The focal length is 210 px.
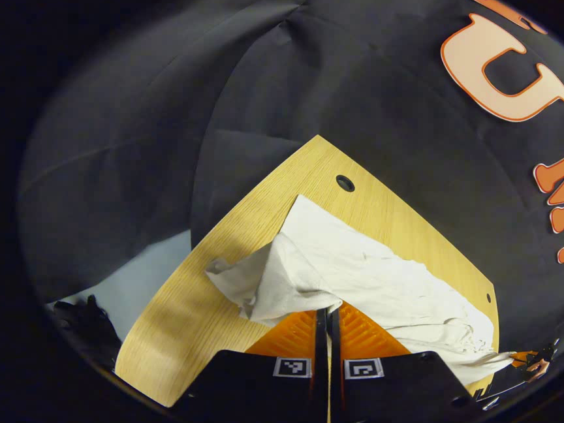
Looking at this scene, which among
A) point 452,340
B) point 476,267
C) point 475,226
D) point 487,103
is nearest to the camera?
point 487,103

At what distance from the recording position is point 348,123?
50.0cm

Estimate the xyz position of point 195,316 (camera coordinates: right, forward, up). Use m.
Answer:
(-0.102, 0.189, -0.127)

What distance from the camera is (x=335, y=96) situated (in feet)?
1.449

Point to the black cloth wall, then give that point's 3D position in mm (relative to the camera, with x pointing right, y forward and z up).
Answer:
(303, 76), at (28, 388, 352)

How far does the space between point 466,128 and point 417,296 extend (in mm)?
471

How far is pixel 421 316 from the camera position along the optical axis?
0.989ft

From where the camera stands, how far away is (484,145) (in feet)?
1.018

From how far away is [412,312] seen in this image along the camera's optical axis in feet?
0.989

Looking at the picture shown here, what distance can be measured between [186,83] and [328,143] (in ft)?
1.459

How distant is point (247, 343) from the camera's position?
191 millimetres

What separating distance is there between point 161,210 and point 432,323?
0.790 m

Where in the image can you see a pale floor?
[130,285]

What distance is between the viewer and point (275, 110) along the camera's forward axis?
46.6 cm

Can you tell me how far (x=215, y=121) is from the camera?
0.430 meters

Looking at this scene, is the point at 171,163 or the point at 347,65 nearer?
the point at 347,65

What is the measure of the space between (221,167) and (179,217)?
0.256 metres

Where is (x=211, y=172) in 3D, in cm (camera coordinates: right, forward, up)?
(-19.8, 54.9, 12.1)

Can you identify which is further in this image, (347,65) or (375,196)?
(375,196)
